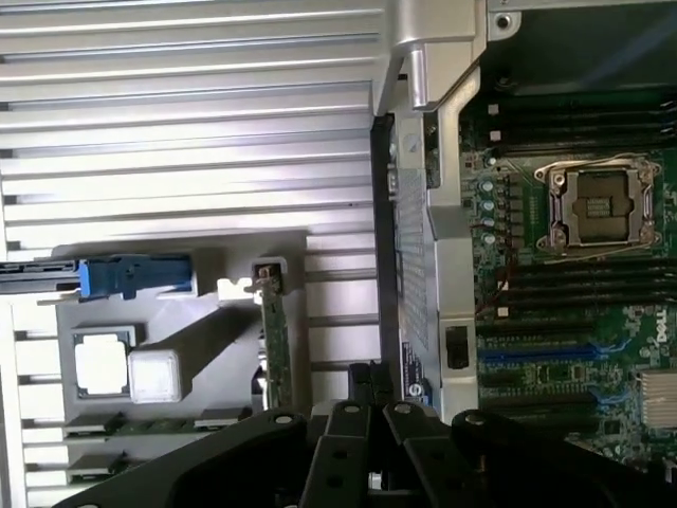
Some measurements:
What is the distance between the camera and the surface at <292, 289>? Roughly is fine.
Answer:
around 348 millimetres
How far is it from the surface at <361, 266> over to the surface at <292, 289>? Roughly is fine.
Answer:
around 62 millimetres
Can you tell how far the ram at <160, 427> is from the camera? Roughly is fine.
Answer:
around 344 millimetres
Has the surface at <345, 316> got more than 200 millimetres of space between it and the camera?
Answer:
yes
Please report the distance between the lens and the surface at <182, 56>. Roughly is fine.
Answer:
around 356 millimetres
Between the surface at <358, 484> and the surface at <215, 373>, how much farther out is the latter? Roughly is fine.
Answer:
around 278 millimetres
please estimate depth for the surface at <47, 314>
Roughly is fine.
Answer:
around 362 millimetres
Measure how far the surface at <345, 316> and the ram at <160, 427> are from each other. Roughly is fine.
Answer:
around 179 millimetres
